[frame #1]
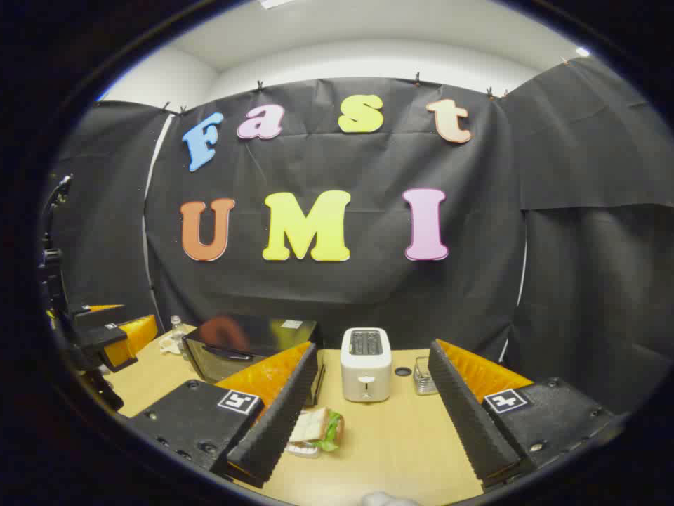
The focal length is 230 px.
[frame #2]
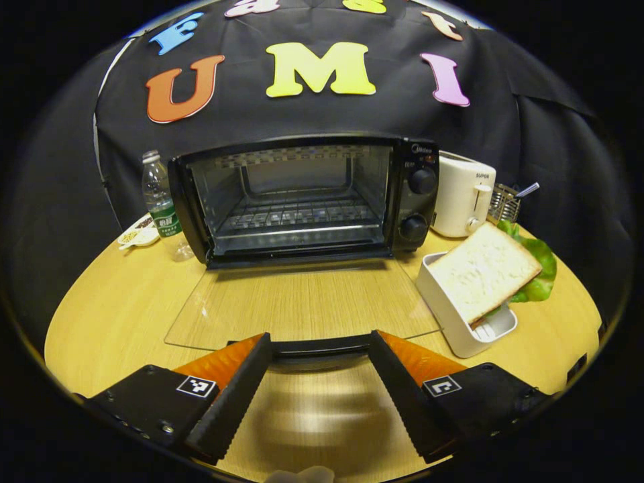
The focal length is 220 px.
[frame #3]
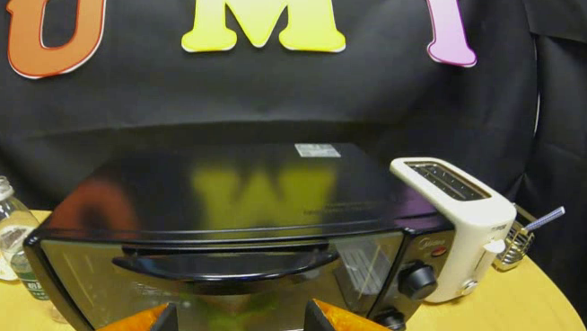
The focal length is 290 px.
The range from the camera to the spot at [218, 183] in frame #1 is 918 millimeters.
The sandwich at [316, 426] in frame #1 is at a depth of 351 millimeters.
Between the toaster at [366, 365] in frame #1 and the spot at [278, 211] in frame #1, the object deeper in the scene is the spot at [278, 211] in frame #1.
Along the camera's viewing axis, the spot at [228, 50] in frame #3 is 513 millimeters out.
